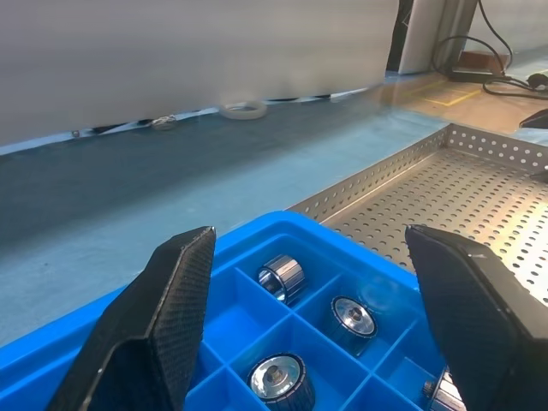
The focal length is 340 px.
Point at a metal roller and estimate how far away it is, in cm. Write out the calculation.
Position in the image: (282, 278)
Opposite edges: (266, 263), (300, 291)
Size in the image = sqrt((300 - 266)^2 + (291 - 263)^2) = 44 px
True size ≈ 3.2 cm
Distance = focal length * true size / size in the image = 340 * 3.2 / 44 = 24.7 cm
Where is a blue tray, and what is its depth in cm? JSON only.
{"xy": [248, 325], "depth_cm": 23.5}
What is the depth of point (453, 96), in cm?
81.3
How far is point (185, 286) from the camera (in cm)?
7.8
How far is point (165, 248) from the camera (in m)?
0.084
